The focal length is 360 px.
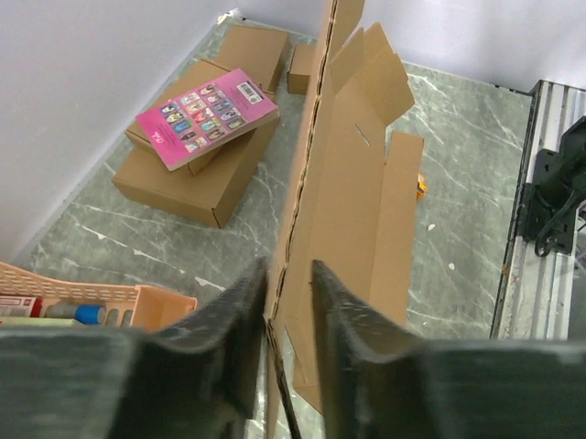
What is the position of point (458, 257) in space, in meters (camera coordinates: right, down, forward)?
(0.261, 0.056, 0.561)

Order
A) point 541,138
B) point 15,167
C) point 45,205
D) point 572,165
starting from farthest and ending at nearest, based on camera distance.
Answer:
1. point 541,138
2. point 45,205
3. point 15,167
4. point 572,165

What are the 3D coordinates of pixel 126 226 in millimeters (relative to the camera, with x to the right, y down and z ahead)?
(-276, 7, 597)

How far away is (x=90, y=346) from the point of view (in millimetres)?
34

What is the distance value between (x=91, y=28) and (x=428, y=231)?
63.3cm

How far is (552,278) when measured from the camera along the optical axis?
542mm

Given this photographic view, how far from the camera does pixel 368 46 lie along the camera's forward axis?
45.4cm

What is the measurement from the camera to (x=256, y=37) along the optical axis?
2.500ft

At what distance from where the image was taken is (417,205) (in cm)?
60.5

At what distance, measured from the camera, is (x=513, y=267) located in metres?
0.551

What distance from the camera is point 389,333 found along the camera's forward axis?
0.073 meters

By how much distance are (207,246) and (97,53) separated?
0.376 m

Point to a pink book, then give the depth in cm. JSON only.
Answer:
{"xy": [206, 113], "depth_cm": 57.5}

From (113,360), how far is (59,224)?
680 mm

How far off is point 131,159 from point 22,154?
0.510 ft

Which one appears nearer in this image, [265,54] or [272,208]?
[272,208]

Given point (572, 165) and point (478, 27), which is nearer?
point (572, 165)

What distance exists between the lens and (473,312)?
521 millimetres
